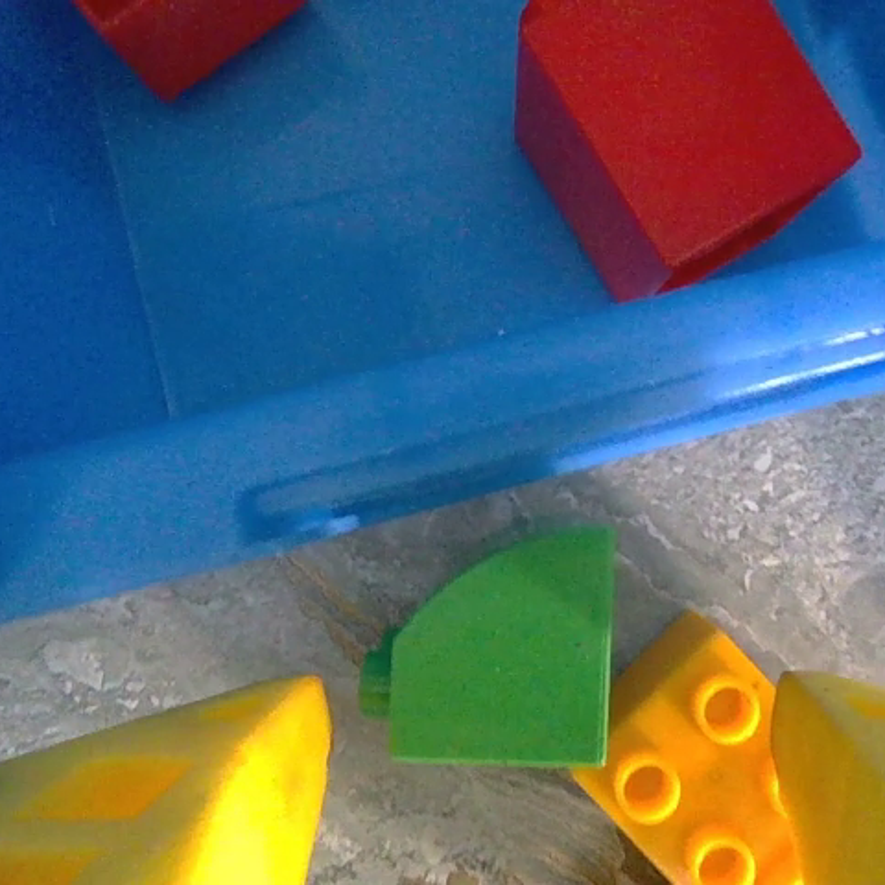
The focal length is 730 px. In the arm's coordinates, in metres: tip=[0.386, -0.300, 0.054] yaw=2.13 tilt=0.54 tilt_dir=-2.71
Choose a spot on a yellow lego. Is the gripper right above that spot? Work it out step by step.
Yellow lego: at (696, 738)
Where the gripper would land: (547, 712)
Offset right in the picture ≈ 0.023 m
Offset up in the picture ≈ -0.007 m
Picture right, in the arm's axes = (cos(yaw), sin(yaw)) = (cos(2.13), sin(2.13)) = (-0.531, 0.848)
Picture up, in the arm's axes = (-sin(yaw), cos(yaw)) = (-0.848, -0.531)
Move = offset right * picture right + offset up * picture up = 0.023 * (-0.531, 0.848) + (-0.007) * (-0.848, -0.531) = (-0.006, 0.023) m
New position = tip + move = (0.386, -0.300) + (-0.006, 0.023) = (0.380, -0.277) m
Length of the move = sqrt((-0.006)^2 + 0.023^2) = 0.024 m
Lined up (within 0.02 m)? 0.024 >= 0.02, so no
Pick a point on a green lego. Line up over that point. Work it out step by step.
Green lego: at (502, 655)
Where the gripper would land: (547, 712)
Offset right in the picture ≈ -0.006 m
Offset up in the picture ≈ 0.007 m
Picture right, in the arm's axes = (cos(yaw), sin(yaw)) = (cos(2.13), sin(2.13)) = (-0.531, 0.848)
Picture up, in the arm's axes = (-sin(yaw), cos(yaw)) = (-0.848, -0.531)
Move = offset right * picture right + offset up * picture up = -0.006 * (-0.531, 0.848) + 0.007 * (-0.848, -0.531) = (-0.003, -0.009) m
New position = tip + move = (0.386, -0.300) + (-0.003, -0.009) = (0.383, -0.309) m
Length of the move = sqrt((-0.003)^2 + (-0.009)^2) = 0.009 m
Lined up before moving (within 0.02 m)? 0.009 < 0.02, so yes
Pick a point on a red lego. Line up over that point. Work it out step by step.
Red lego: at (677, 129)
Where the gripper would land: (547, 712)
Offset right in the picture ≈ 0.017 m
Offset up in the picture ≈ 0.076 m
Picture right, in the arm's axes = (cos(yaw), sin(yaw)) = (cos(2.13), sin(2.13)) = (-0.531, 0.848)
Picture up, in the arm's axes = (-sin(yaw), cos(yaw)) = (-0.848, -0.531)
Move = offset right * picture right + offset up * picture up = 0.017 * (-0.531, 0.848) + 0.076 * (-0.848, -0.531) = (-0.073, -0.026) m
New position = tip + move = (0.386, -0.300) + (-0.073, -0.026) = (0.313, -0.326) m
Length of the move = sqrt((-0.073)^2 + (-0.026)^2) = 0.077 m
Lined up before moving (within 0.02 m)? 0.077 >= 0.02, so no
